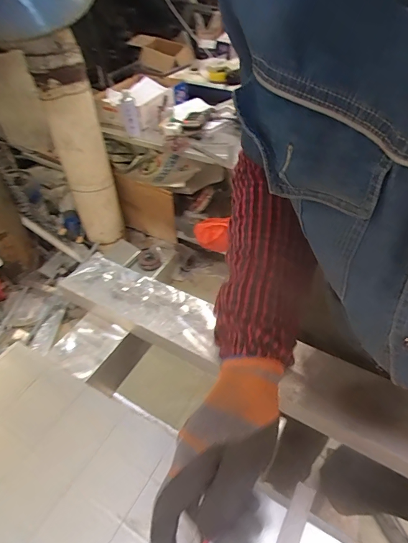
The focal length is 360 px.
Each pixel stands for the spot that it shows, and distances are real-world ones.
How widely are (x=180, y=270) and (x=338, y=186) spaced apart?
4.874ft

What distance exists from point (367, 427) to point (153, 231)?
5.642ft

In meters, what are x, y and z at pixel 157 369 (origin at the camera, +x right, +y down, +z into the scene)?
(-0.179, 0.376, 1.380)

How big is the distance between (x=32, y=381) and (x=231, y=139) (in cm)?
127.5

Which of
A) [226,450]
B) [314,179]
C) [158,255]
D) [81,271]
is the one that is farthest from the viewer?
[158,255]

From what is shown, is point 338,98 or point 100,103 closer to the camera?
point 338,98

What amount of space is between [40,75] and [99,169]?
1.345ft

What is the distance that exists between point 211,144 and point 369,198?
1.360 metres

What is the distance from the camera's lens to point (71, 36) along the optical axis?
1.223 meters

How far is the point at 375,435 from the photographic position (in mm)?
455

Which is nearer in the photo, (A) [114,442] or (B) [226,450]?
(B) [226,450]

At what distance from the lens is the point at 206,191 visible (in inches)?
73.65

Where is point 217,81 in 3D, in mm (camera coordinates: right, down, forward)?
(70, -960, 1793)

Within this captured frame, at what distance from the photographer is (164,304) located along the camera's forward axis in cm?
63.9

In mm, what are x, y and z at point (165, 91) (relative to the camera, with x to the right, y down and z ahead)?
(-184, -855, 1692)

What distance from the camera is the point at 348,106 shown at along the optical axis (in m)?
0.216

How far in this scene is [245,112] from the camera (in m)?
0.271

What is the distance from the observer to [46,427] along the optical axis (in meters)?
0.477

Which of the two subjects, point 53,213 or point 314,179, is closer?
point 314,179

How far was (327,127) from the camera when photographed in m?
0.231

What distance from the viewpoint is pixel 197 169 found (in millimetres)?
1788

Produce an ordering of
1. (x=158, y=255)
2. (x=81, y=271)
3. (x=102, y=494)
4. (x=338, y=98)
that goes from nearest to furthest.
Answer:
1. (x=338, y=98)
2. (x=102, y=494)
3. (x=81, y=271)
4. (x=158, y=255)

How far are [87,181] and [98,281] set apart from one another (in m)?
0.991
